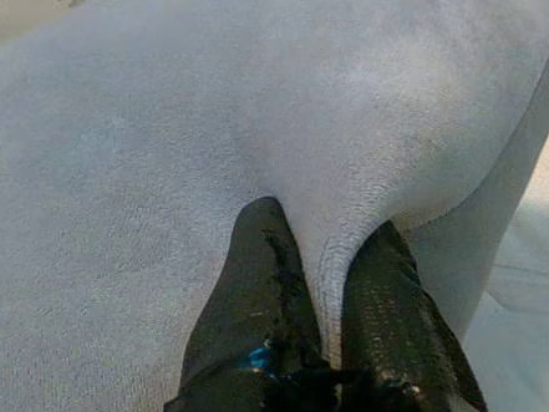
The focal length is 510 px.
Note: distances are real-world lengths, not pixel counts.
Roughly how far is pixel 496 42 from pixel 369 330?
0.306ft

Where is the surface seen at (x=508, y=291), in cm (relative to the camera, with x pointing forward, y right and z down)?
(32.3, 14.8, 5.4)

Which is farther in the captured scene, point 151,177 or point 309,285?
point 151,177

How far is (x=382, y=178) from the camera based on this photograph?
0.08m

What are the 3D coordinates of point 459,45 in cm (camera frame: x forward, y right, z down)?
(11.4, 4.2, -3.7)

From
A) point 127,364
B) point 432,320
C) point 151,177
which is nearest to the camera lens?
point 432,320

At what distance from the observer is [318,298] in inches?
2.75

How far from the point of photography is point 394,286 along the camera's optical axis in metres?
0.07

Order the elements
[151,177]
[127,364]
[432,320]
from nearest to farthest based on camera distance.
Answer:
[432,320]
[127,364]
[151,177]

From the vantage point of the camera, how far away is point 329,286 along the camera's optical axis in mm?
70

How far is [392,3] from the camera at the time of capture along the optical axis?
0.12 meters

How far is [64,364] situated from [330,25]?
9.2 cm

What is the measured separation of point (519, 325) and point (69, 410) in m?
0.29

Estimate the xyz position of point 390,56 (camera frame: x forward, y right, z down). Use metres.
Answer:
(0.104, 0.024, -0.031)

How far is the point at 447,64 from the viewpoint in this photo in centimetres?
10.5

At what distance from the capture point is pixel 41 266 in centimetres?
10.5

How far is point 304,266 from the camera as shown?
0.242ft

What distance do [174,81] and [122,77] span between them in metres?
0.01

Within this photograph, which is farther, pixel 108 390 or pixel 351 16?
pixel 351 16

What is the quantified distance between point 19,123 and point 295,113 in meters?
0.08

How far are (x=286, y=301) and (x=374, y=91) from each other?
0.05m

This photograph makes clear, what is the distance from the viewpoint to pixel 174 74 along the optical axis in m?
0.13

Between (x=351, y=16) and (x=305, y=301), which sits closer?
(x=305, y=301)
